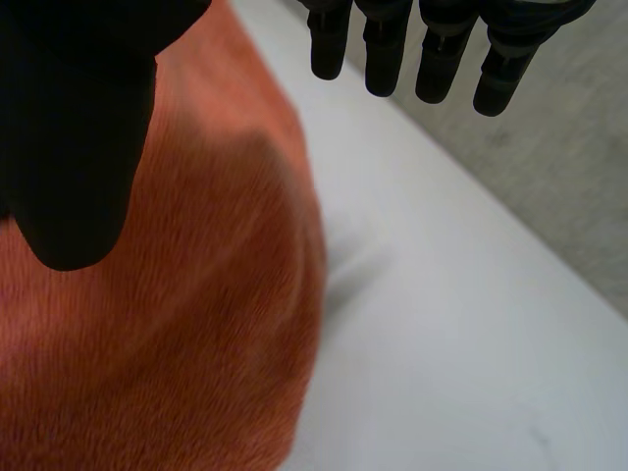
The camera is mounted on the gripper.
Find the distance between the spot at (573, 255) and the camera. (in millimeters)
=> 582
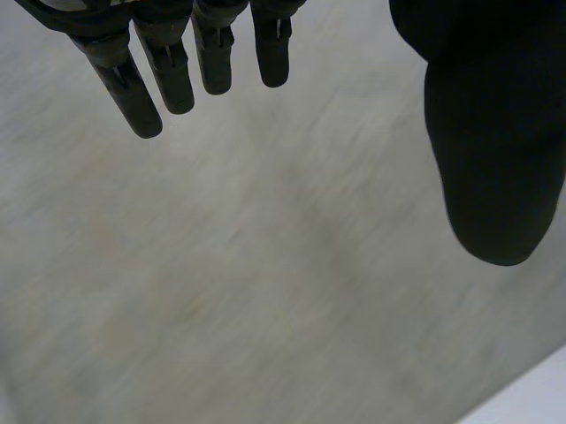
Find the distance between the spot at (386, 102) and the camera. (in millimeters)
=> 758
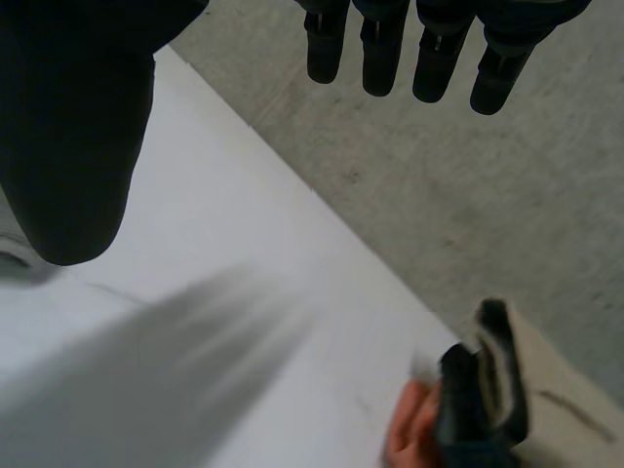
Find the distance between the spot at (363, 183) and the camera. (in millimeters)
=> 688
